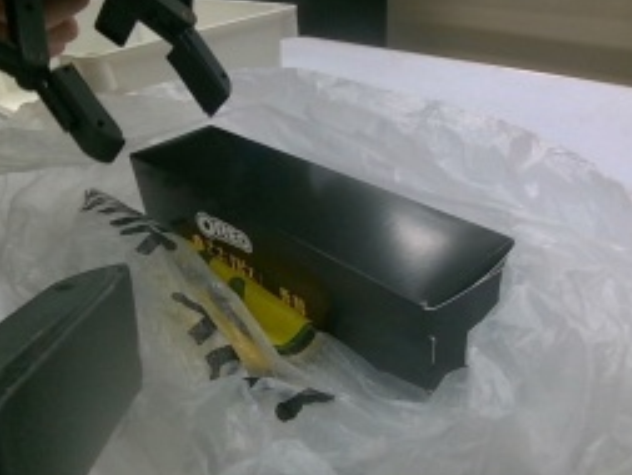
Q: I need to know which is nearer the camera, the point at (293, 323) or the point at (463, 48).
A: The point at (293, 323).
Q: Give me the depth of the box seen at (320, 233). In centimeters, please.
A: 18.9 centimeters.
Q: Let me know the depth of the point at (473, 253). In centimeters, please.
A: 17.1 centimeters.
